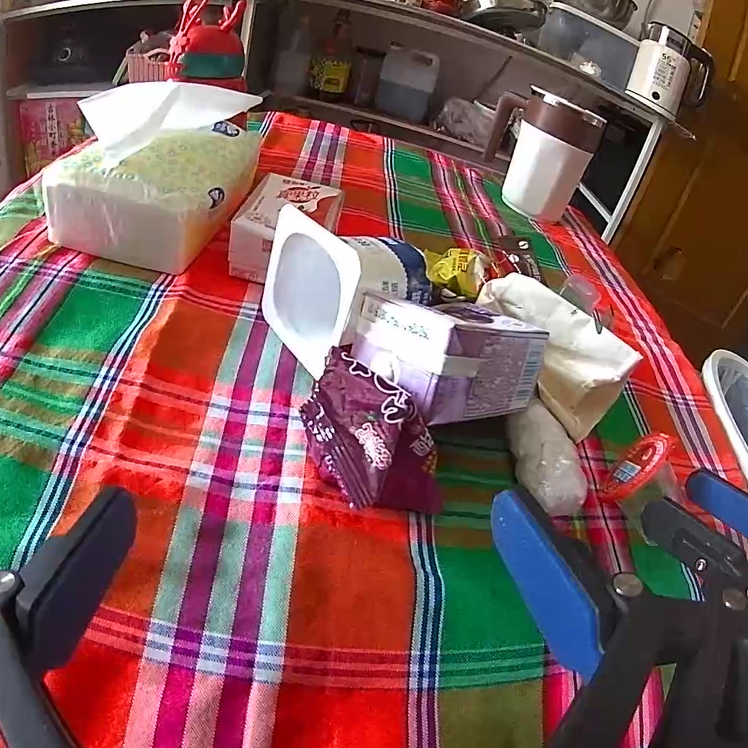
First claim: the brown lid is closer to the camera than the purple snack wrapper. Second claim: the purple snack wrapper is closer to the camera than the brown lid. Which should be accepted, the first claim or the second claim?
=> The second claim
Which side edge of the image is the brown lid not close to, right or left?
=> Left
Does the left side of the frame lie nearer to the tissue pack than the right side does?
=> Yes
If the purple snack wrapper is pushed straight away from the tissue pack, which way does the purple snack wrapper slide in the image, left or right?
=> Right
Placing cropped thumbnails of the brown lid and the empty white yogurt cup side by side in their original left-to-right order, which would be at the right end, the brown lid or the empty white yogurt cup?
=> The brown lid
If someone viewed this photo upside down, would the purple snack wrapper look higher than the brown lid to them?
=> Yes
